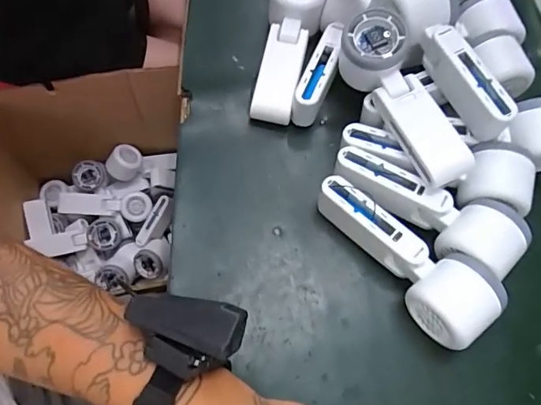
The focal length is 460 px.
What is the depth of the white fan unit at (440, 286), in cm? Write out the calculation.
Edge pixels: (329, 176), (484, 331)
True size: about 18.2 cm
Size in pixels = sqrt((484 - 329)^2 + (331 - 176)^2) = 219 px
Depth = focal length * true size / size in pixels = 460 * 18.2 / 219 = 38.2 cm
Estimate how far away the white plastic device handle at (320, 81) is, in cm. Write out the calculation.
Edge pixels: (341, 23), (295, 125)
True size: about 10.9 cm
Size in pixels = sqrt((341 - 295)^2 + (125 - 23)^2) = 112 px
Depth = focal length * true size / size in pixels = 460 * 10.9 / 112 = 44.8 cm
